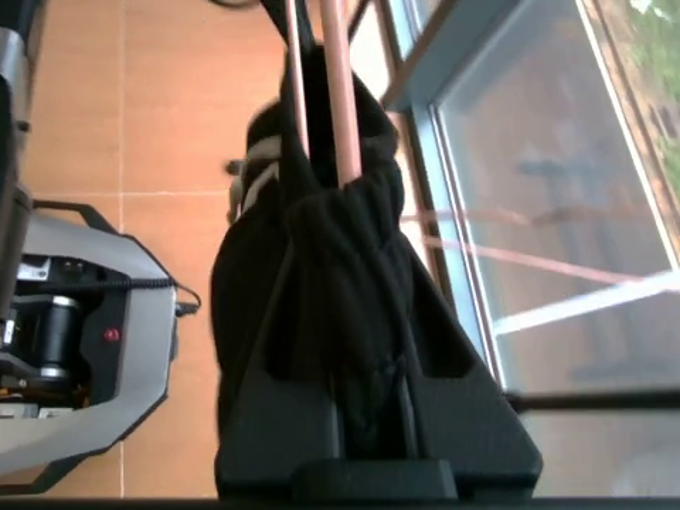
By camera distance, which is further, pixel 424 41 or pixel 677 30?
pixel 424 41

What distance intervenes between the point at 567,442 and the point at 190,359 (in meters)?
0.986

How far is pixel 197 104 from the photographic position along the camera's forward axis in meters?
1.425

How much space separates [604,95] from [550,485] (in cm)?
97.3

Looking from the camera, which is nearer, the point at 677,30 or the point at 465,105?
the point at 677,30

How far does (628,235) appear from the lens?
3.234ft

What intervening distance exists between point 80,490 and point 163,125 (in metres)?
1.019

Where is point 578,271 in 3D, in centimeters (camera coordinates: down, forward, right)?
(3.9, 111.0, 56.2)

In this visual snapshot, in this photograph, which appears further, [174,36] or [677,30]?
[174,36]

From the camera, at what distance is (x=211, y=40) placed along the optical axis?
151.0cm

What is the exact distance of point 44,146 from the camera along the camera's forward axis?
4.077 feet

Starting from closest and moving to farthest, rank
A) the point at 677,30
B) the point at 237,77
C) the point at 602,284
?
the point at 677,30, the point at 602,284, the point at 237,77

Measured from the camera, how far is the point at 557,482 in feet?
3.955

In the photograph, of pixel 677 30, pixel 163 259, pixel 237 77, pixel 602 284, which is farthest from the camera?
pixel 237 77

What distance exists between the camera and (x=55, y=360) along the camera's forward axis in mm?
918

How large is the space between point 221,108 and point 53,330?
2.792 feet

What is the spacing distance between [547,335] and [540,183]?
0.394 metres

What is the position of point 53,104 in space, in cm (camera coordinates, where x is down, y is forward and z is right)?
(-44.6, 128.6, -84.8)

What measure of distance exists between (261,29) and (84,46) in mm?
583

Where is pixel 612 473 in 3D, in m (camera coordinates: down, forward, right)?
(0.488, 1.045, 0.605)

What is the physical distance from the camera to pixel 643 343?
0.964 metres

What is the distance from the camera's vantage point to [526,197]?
1.265 metres

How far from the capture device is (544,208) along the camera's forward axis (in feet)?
3.940
